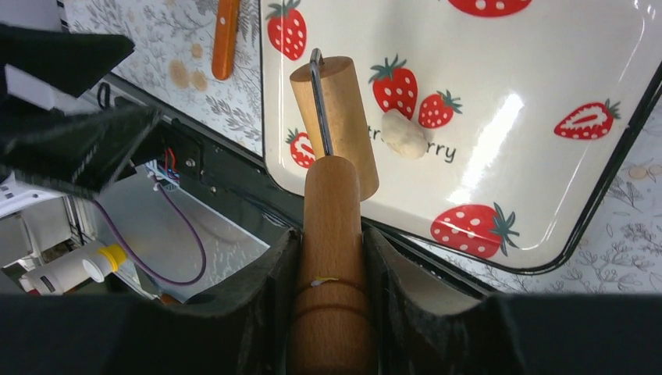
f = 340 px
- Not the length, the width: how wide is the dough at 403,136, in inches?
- 1.3 inches
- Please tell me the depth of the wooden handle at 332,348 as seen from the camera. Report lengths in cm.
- 10.3 centimetres
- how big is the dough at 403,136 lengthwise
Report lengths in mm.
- 53 millimetres
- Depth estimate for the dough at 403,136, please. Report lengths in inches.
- 12.7 inches
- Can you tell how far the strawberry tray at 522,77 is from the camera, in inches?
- 11.1 inches
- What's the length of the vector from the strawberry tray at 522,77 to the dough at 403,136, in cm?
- 11.0 centimetres
